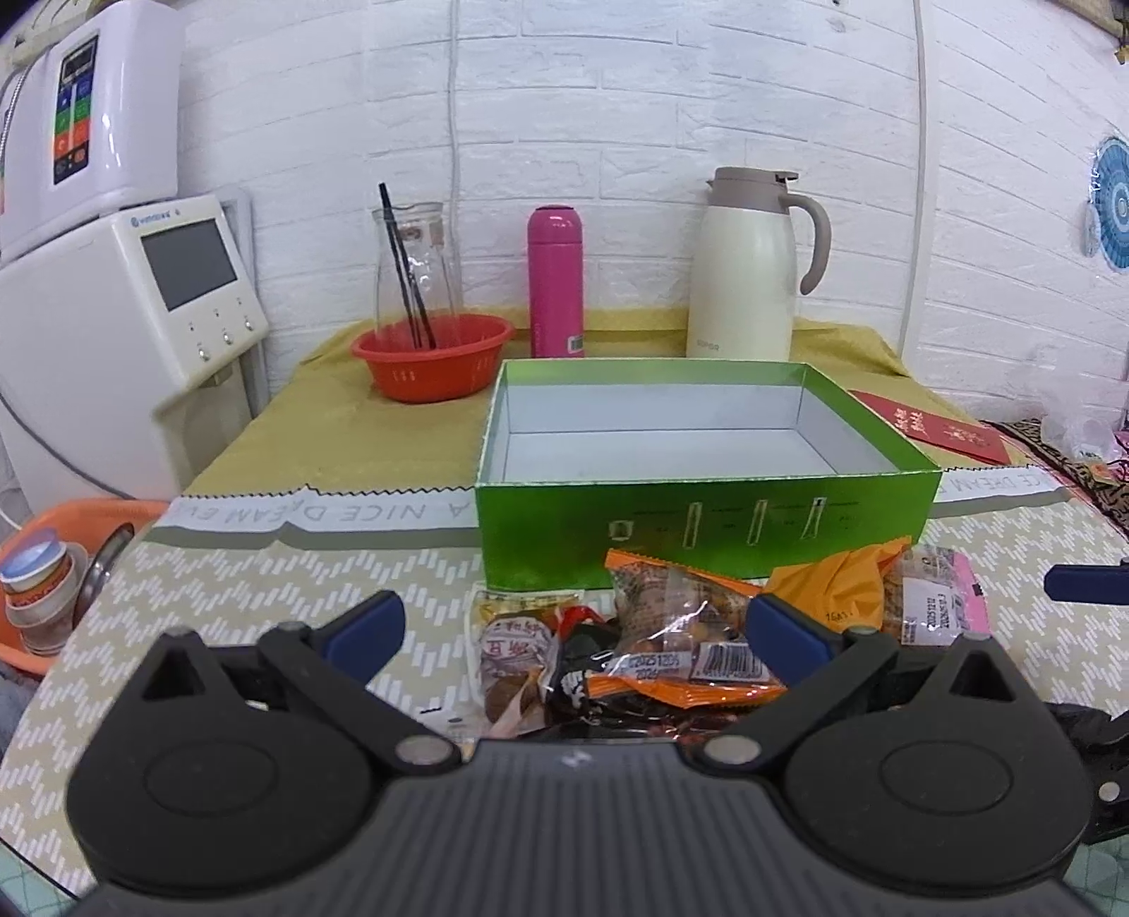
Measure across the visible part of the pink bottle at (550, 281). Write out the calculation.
Real span ≈ 6.2 cm
Edges: (528, 282), (583, 281)
Span in pixels = sqrt((583 - 528)^2 + (282 - 281)^2) = 55 px
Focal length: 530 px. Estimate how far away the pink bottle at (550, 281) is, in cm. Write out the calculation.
Distance = focal length * real span / span in pixels = 530 * 6.2 / 55 = 59.7 cm
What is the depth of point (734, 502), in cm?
26.5
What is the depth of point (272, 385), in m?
0.671
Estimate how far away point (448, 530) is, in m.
0.337
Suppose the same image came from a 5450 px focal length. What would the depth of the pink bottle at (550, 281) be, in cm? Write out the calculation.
Distance = focal length * real span / span in pixels = 5450 * 6.2 / 55 = 614.4 cm
